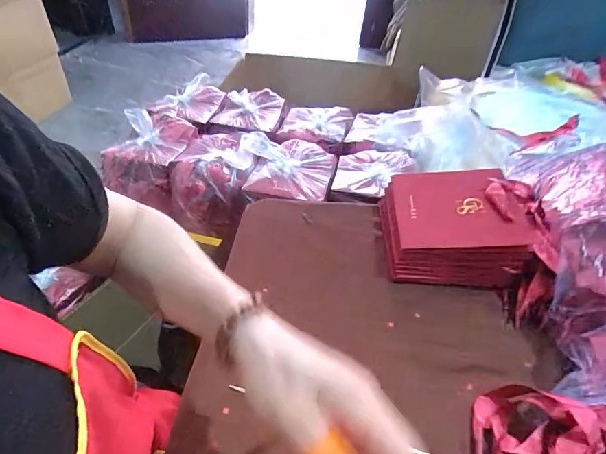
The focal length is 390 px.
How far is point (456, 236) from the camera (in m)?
0.453
